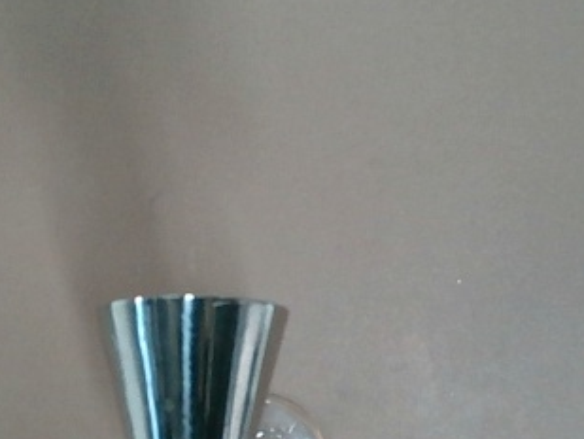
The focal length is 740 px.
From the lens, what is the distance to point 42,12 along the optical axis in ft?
1.080

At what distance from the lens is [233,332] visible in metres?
0.137

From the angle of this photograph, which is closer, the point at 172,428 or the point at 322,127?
the point at 172,428

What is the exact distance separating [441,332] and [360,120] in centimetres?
10.5

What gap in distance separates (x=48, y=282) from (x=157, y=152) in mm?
83

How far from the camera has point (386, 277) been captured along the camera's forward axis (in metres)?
0.343

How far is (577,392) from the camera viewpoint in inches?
13.75

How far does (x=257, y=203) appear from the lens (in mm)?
339

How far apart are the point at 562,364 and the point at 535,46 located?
0.473 ft

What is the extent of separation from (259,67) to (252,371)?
21.6 cm

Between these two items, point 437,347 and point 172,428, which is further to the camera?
point 437,347

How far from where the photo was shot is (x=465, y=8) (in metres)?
0.328

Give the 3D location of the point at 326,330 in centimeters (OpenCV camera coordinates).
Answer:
(1.6, 5.3, 34.6)

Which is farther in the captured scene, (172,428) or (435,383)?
(435,383)

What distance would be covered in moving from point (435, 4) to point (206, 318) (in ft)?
0.769

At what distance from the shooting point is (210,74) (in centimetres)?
33.2

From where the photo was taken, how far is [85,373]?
1.148ft

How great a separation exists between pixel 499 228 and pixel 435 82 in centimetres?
7.1

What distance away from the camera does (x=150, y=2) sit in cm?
32.9

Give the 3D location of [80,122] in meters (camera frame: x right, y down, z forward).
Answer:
(-0.097, -0.044, 0.335)

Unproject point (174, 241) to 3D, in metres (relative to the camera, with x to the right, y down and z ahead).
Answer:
(-0.055, 0.011, 0.341)
